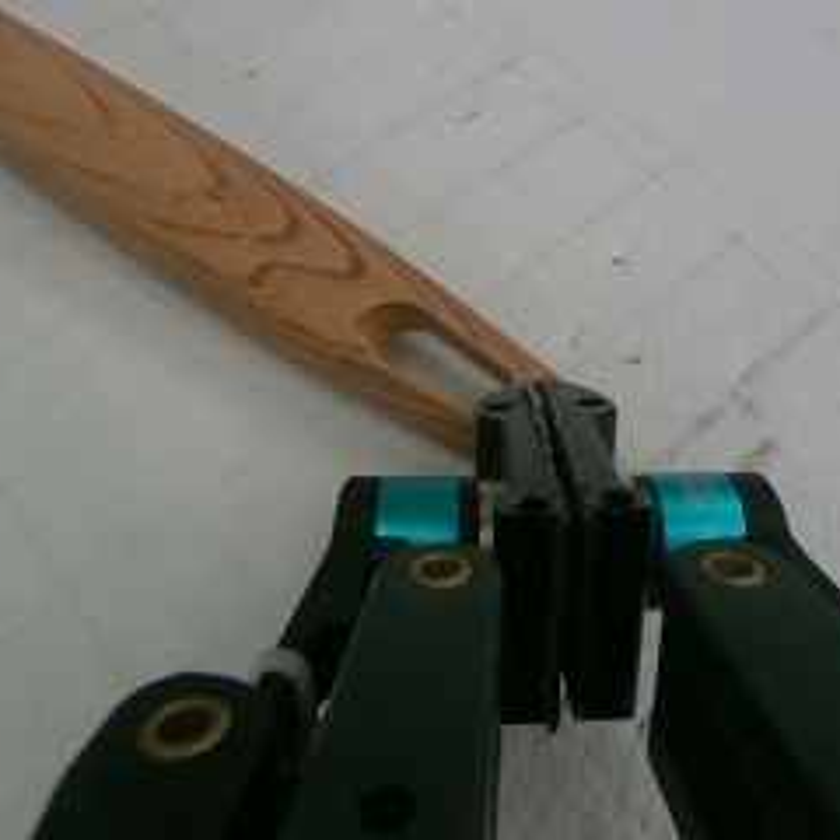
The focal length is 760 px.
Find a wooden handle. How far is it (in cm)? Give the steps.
Location: (260, 253)
Edges: (178, 284), (253, 161)
Span in the image = √((253 − 178)² + (284 − 161)²) = 144 px
Physical span ≈ 2.1 cm
Distance = focal length × physical span / span in the image = 760 × 2.1 / 144 = 11.1 cm
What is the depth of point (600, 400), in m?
0.09
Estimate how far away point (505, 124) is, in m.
0.14
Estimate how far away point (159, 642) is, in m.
0.10
